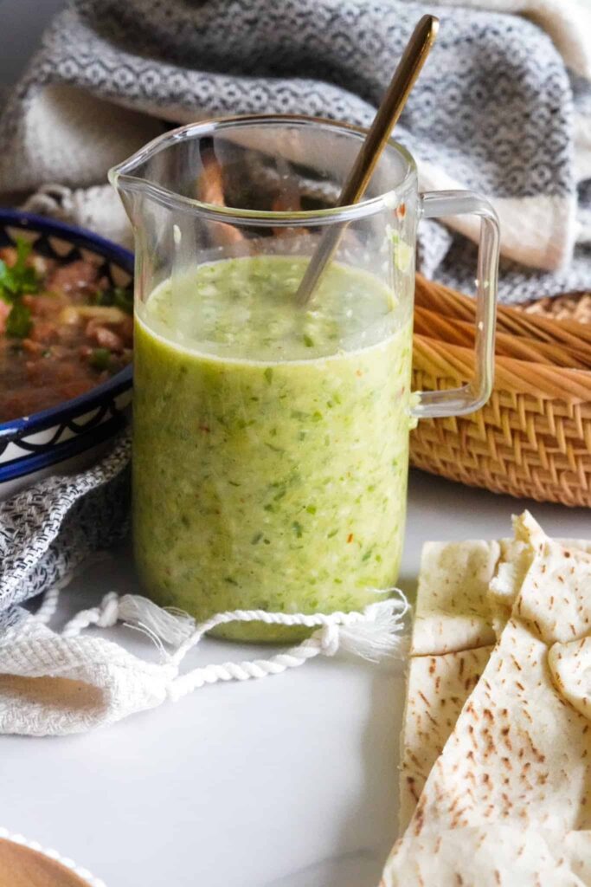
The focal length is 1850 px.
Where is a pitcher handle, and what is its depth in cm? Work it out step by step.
Pixel: (483, 304)
Edge pixels: (464, 414), (471, 190)
Apparent span = √((471 − 464)² + (414 − 190)²) = 224 px
Physical span ≈ 6.8 cm
Depth = focal length × physical span ÷ apparent span = 1850 × 6.8 ÷ 224 = 56.2 cm
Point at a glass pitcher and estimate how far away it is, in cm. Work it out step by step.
Pixel: (280, 365)
Edge pixels: (269, 637), (287, 116)
Apparent span = √((287 − 269)² + (637 − 116)²) = 521 px
Physical span ≈ 15.1 cm
Depth = focal length × physical span ÷ apparent span = 1850 × 15.1 ÷ 521 = 53.6 cm
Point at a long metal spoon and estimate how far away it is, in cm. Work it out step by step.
Pixel: (372, 145)
Edge pixels: (300, 302), (433, 15)
Apparent span = √((433 − 300)² + (302 − 15)²) = 316 px
Physical span ≈ 8.8 cm
Depth = focal length × physical span ÷ apparent span = 1850 × 8.8 ÷ 316 = 51.5 cm
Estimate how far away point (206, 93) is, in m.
0.67
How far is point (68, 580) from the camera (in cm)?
58.4
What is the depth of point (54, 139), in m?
0.71
